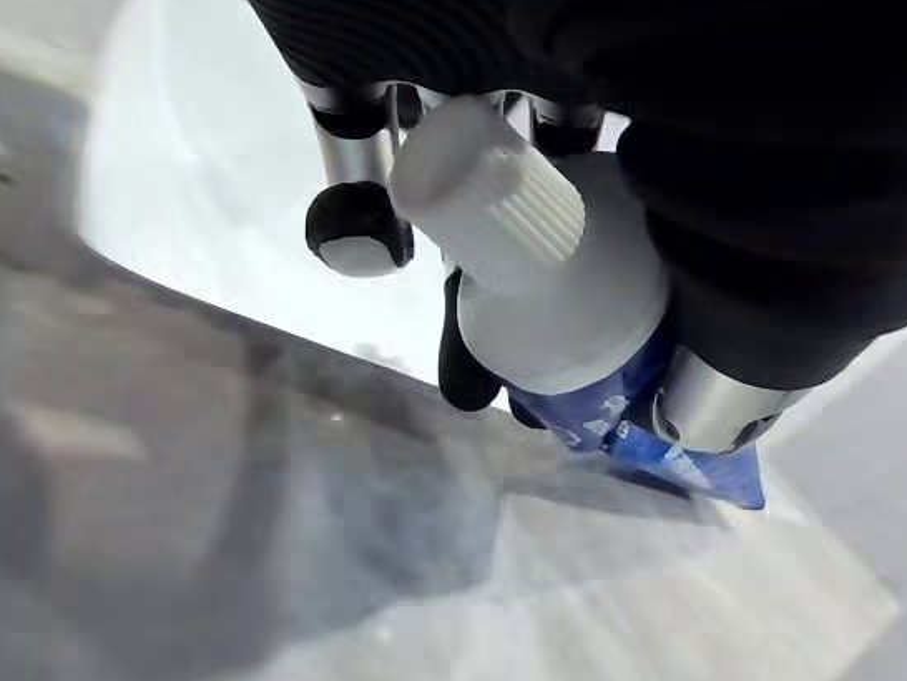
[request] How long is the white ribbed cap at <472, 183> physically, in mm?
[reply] approx. 31 mm
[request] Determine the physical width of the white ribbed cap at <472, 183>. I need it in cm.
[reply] approx. 2.1 cm
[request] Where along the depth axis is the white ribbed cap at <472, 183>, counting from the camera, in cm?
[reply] approx. 6.9 cm
